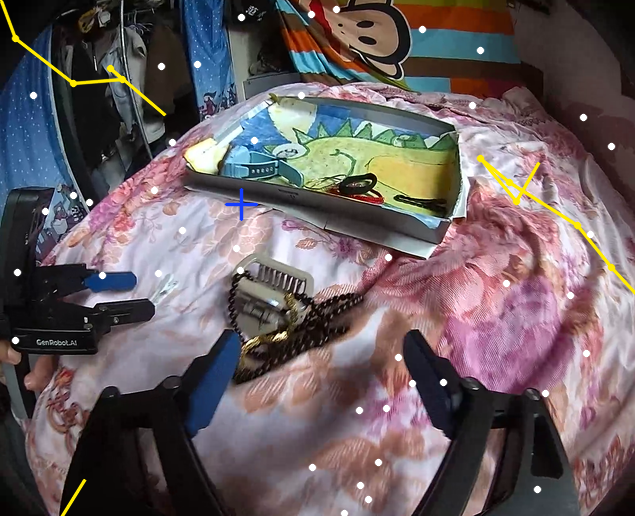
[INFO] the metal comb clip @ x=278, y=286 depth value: 18.0 cm
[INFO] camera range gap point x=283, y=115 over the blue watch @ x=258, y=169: 12.0 cm
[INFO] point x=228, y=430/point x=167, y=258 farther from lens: Point x=167, y=258
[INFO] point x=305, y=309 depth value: 16.6 cm
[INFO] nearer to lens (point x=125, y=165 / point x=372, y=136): Point x=372, y=136
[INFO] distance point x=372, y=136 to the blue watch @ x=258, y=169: 18.9 cm
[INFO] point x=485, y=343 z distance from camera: 13.0 cm
